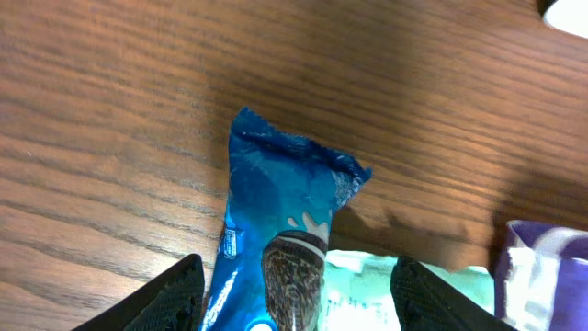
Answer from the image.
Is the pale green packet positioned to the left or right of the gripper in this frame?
Right
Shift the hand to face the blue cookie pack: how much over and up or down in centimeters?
0.1 cm to the right, then 1.9 cm up
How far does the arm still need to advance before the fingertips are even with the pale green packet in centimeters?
1.1 cm
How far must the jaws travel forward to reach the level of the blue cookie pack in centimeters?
2.6 cm
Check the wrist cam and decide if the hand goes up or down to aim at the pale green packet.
Down
